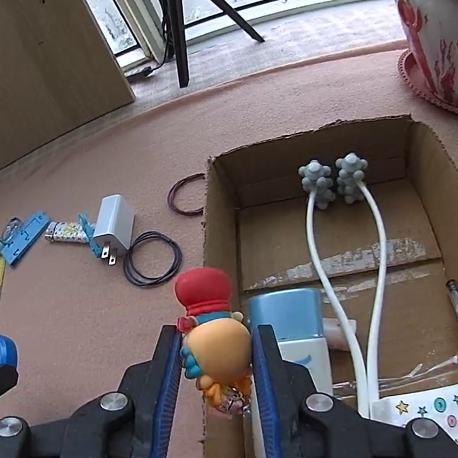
Report the vector from the camera to the charger as three numbers in metres, with axes x right, y up, z backward.
(-0.091, 0.019, -0.309)
